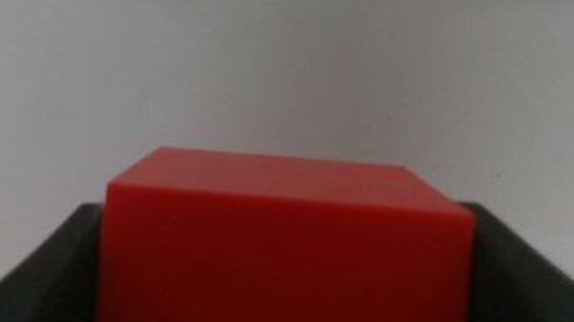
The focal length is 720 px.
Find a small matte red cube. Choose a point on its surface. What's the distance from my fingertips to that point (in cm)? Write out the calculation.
Where the fingertips would meet: at (266, 263), depth ≈ 11.9 cm
Small matte red cube: at (287, 255), depth ≈ 9.9 cm
Ahead = object depth - fingertip depth = 9.9 - 11.9 = -2.0 cm
Right of the fingertips ≈ 0.2 cm
Down from the fingertips ≈ -0.6 cm
Total distance = √(ahead² + right² + down²) = √((-2.0)² + 0.2² + (-0.6)²) = 2.1 cm
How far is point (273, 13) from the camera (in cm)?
18.7
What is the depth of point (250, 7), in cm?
18.7
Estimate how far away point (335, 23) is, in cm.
18.6
